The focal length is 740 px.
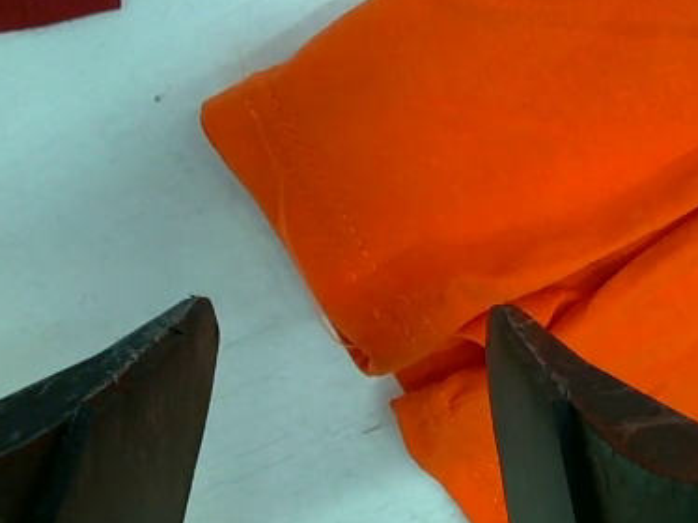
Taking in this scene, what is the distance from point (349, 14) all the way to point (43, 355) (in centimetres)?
13.7

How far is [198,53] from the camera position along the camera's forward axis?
197 millimetres

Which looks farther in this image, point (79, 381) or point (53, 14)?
point (53, 14)

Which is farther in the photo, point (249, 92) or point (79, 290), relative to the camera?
point (79, 290)

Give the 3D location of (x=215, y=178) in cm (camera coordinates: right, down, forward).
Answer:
(-3.8, -2.4, 20.8)

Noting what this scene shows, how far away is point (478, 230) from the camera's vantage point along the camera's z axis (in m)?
0.203

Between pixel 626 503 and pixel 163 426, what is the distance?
77 millimetres

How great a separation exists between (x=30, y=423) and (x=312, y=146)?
11.8 centimetres

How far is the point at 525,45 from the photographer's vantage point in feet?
0.625

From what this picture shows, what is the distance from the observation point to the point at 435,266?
7.94 inches

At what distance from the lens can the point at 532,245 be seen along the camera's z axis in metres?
0.204

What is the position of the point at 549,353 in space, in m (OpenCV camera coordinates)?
(0.031, 0.014, 0.111)

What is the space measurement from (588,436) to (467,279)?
0.121 meters

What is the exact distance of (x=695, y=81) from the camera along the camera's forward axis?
0.640 feet

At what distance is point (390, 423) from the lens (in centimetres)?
23.6

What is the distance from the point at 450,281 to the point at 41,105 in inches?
4.80

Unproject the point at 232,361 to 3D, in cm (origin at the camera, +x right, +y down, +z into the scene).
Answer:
(-3.6, 3.1, 22.8)

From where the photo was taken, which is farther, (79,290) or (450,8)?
(79,290)

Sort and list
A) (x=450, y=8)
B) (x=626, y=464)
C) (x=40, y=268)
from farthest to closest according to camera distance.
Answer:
1. (x=40, y=268)
2. (x=450, y=8)
3. (x=626, y=464)

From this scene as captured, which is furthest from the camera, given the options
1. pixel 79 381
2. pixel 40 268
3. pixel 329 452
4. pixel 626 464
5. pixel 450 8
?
pixel 329 452

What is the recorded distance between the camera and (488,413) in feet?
0.734

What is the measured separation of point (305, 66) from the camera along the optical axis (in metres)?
0.188

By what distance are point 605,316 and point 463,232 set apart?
5.2 cm
